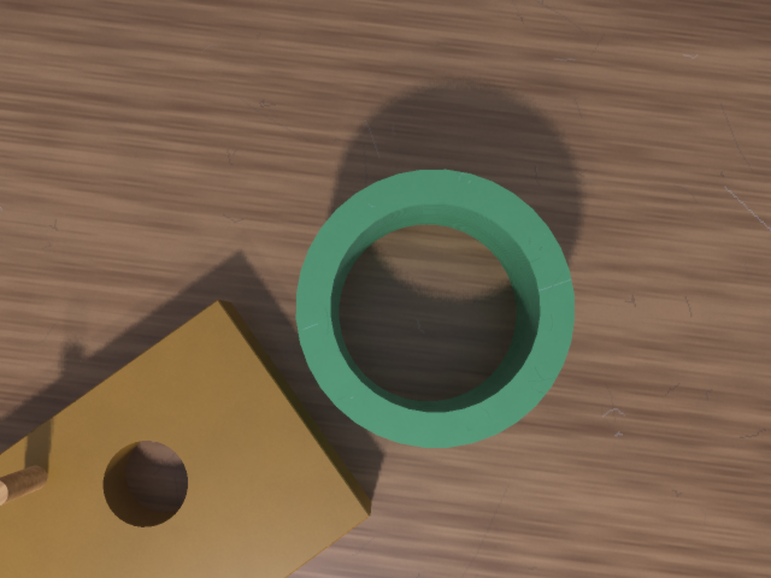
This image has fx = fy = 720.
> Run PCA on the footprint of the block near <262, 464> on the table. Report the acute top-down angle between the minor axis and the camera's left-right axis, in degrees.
Approximately 55 deg
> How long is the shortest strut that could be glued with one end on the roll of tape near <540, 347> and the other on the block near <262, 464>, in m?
Approximately 0.015 m
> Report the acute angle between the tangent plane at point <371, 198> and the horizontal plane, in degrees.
Approximately 0 deg
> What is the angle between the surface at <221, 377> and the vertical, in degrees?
Approximately 90 deg
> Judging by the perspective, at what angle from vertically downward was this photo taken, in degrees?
Approximately 4 deg
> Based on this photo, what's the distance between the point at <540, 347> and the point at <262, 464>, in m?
Approximately 0.116 m
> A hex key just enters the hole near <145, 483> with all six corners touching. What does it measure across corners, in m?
Approximately 0.033 m
